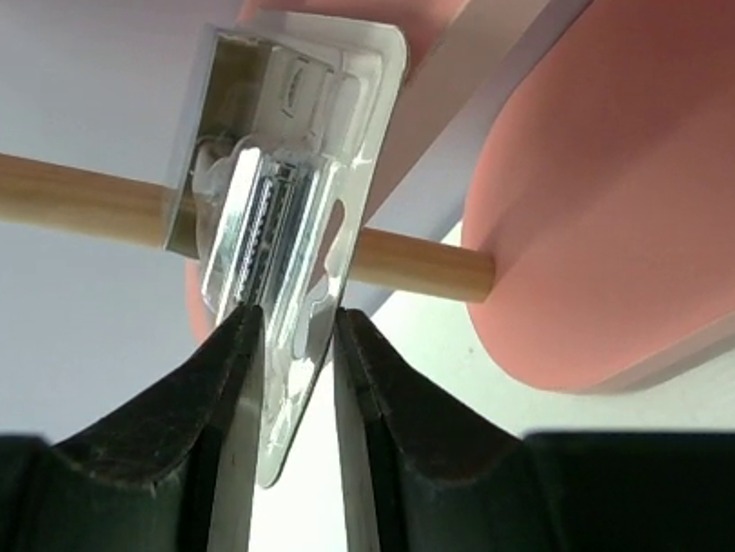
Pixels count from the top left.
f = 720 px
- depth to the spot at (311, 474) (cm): 66
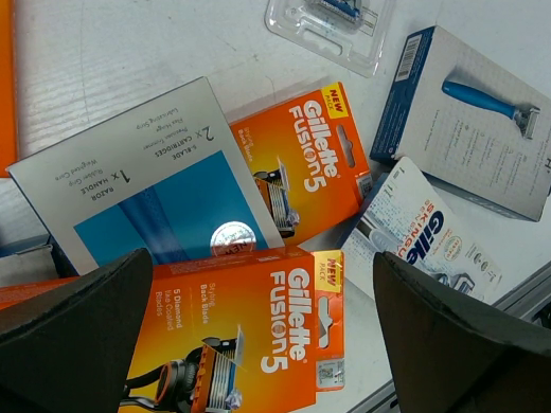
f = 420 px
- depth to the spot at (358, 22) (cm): 33
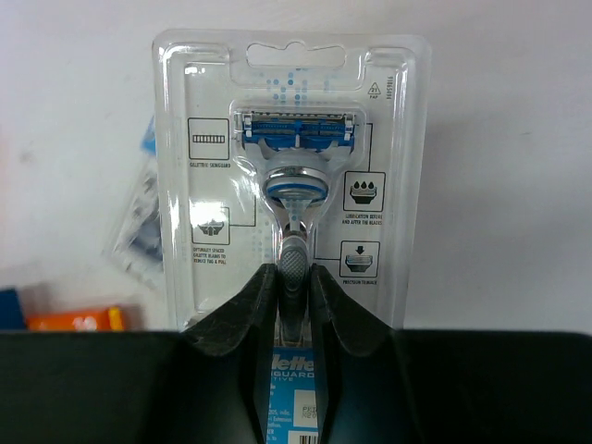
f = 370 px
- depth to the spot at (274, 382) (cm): 14
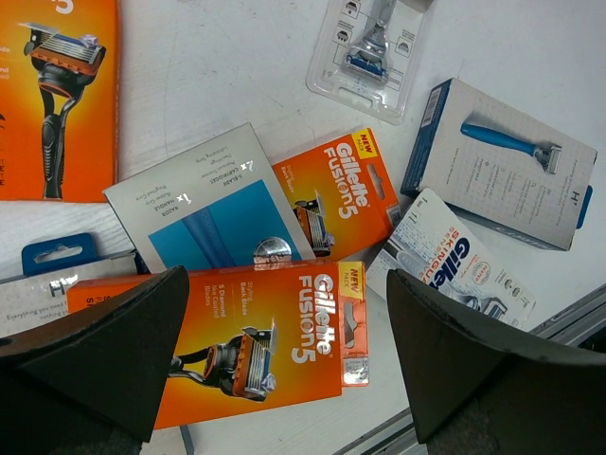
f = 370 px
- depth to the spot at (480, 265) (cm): 37
